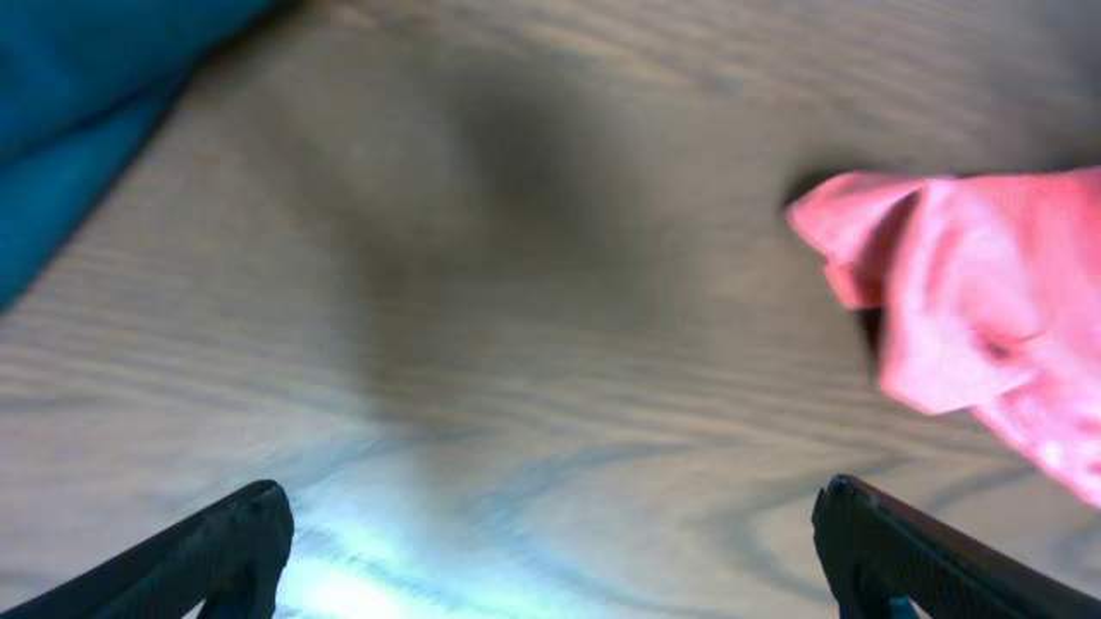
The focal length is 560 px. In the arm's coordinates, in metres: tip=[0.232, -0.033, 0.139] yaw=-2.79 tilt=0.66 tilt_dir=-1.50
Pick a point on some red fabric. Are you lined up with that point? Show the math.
Red fabric: pixel (969, 251)
Going straight down, the gripper lands at: (477, 447)
Error right in the picture ≈ 0.218 m
Error up in the picture ≈ 0.091 m
Picture right, in the arm's axes = (cos(yaw), sin(yaw)) = (cos(-2.79), sin(-2.79)) = (-0.939, -0.344)
Picture up, in the arm's axes = (-sin(yaw), cos(yaw)) = (0.344, -0.939)
Move = error right * picture right + error up * picture up = 0.218 * (-0.939, -0.344) + 0.091 * (0.344, -0.939) = (-0.173, -0.160) m
New position = tip + move = (0.232, -0.033) + (-0.173, -0.160) = (0.059, -0.193) m
Distance to move = sqrt((-0.173)^2 + (-0.160)^2) = 0.236 m
Lined up (within 0.02 m)? 0.236 >= 0.02, so no
